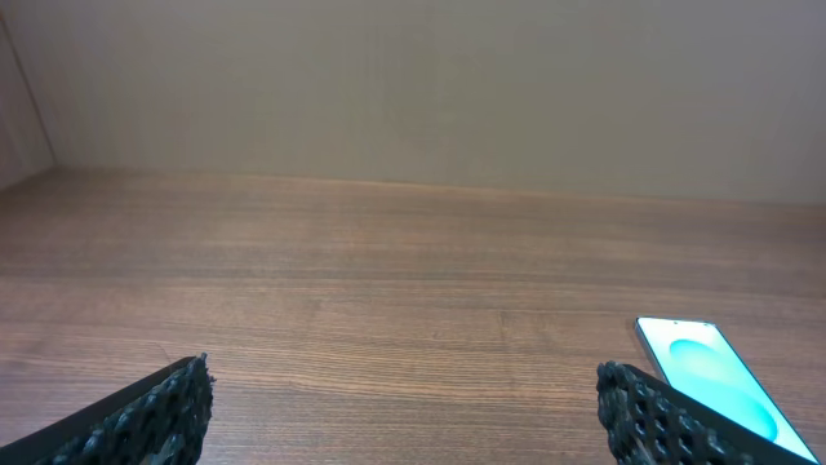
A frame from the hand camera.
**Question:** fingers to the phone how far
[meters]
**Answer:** roughly 0.333 m

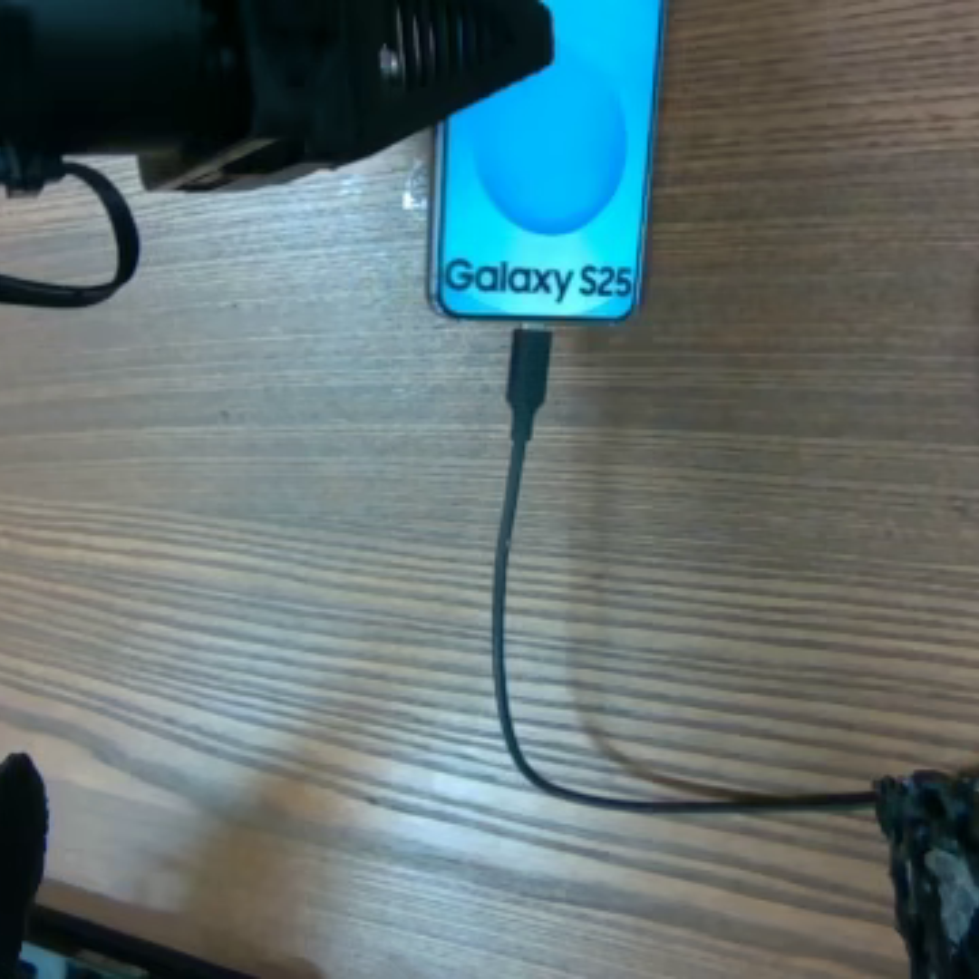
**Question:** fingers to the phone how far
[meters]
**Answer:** roughly 0.207 m

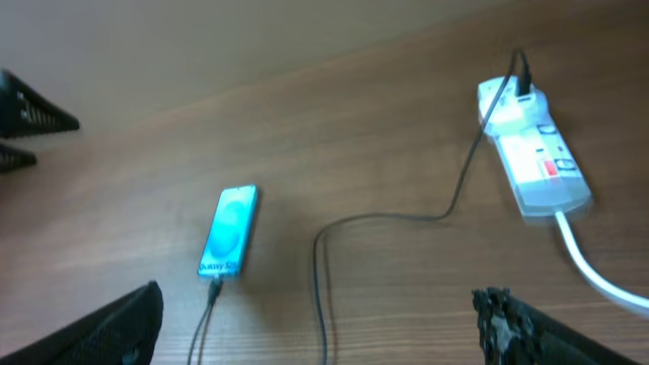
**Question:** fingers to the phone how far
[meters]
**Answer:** roughly 0.402 m

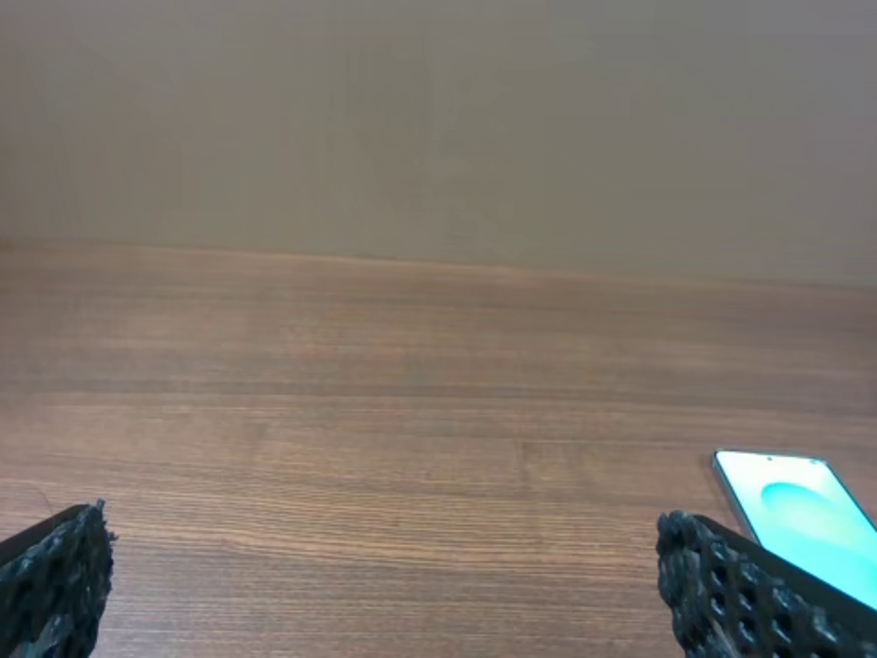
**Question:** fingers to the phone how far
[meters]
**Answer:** roughly 0.330 m

